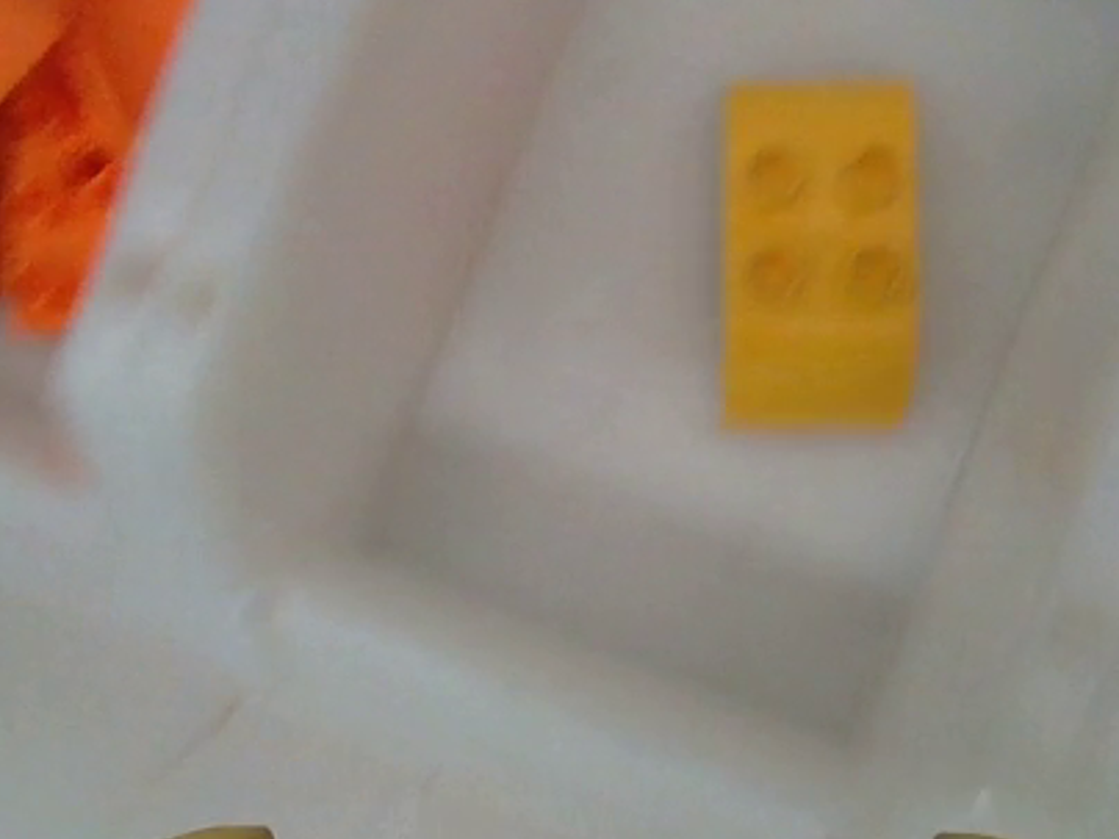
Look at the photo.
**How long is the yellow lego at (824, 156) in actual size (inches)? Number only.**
2.2

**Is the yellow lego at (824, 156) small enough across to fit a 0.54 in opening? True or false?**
False

